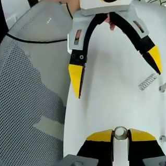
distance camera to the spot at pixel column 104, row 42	0.307 meters
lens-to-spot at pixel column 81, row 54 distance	0.151 meters
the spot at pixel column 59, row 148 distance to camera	0.242 meters
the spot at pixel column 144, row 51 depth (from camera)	0.150 meters
